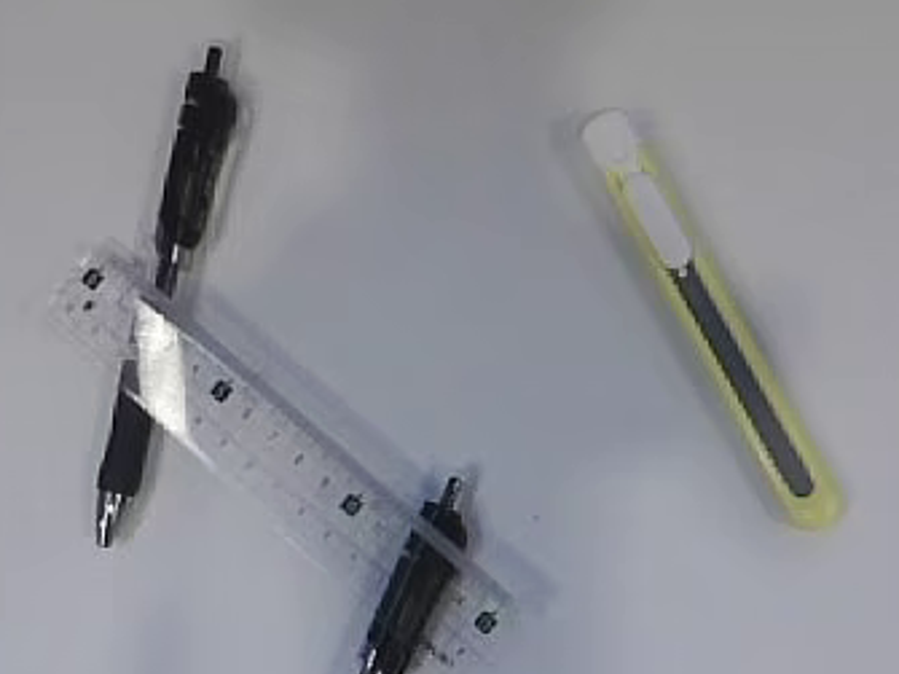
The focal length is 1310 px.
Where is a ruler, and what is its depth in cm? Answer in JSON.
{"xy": [226, 393], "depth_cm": 37.1}
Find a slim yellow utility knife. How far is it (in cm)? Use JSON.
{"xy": [685, 269], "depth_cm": 35.9}
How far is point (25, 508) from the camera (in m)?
0.388
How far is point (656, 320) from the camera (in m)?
0.369
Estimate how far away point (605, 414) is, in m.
0.369
